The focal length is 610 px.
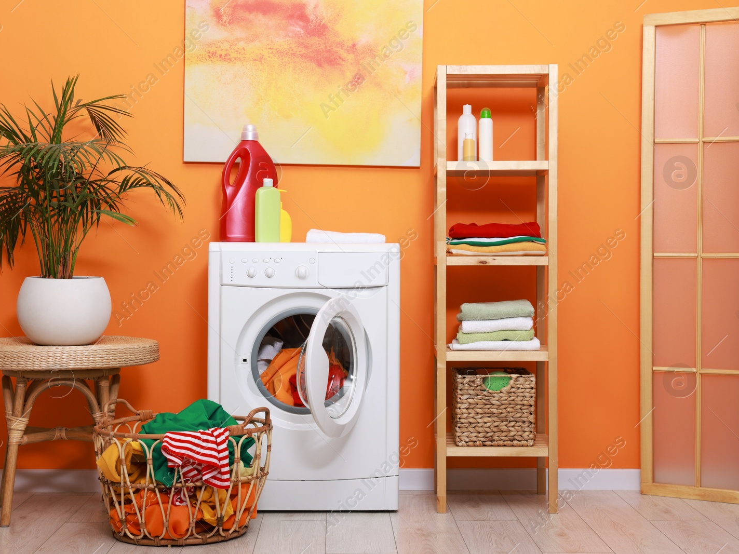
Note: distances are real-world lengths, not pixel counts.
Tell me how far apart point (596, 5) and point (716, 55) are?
46 cm

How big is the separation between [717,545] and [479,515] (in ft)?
2.27

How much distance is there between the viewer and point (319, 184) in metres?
2.31

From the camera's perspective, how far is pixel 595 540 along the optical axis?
5.96ft

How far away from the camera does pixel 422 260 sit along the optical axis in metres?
2.32

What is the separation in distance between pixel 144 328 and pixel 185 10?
1194mm

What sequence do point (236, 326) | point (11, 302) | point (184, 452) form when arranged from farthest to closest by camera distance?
point (11, 302), point (236, 326), point (184, 452)

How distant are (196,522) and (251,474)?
0.21m

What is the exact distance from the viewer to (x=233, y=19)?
227 cm

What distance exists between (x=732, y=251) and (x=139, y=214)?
2167mm

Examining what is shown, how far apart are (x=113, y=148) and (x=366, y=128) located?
95 centimetres

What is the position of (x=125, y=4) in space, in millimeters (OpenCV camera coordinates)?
(-910, -1015, 2286)

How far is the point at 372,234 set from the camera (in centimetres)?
211

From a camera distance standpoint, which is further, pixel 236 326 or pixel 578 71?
pixel 578 71

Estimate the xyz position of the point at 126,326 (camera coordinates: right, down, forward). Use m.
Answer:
(-0.91, 0.19, 2.29)

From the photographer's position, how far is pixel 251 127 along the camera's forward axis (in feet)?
7.21

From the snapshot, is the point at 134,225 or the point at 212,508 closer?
the point at 212,508

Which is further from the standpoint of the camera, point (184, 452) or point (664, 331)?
point (664, 331)

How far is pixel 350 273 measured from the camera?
6.37 feet

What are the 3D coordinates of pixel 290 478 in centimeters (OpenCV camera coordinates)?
(-25, 65, 196)

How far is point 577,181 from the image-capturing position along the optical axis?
2319mm

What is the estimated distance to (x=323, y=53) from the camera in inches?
89.7

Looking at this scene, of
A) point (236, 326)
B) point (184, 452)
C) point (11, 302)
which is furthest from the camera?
point (11, 302)
